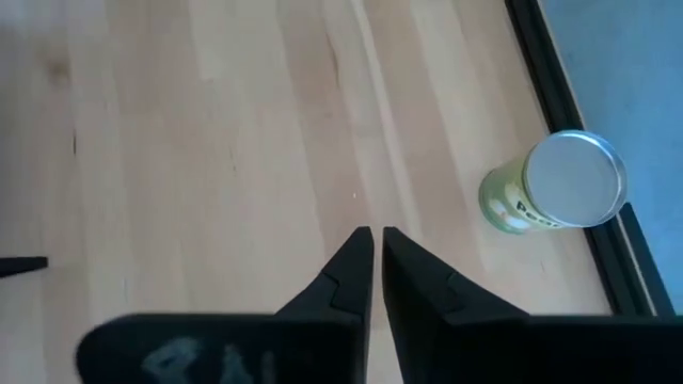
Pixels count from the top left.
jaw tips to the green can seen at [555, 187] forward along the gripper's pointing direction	12.8 cm.
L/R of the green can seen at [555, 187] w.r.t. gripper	Right.
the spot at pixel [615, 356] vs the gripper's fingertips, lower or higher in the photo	Lower.
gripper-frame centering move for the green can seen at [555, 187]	Right by 13.8 cm, down by 2.6 cm.
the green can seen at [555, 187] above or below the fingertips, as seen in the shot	Above.
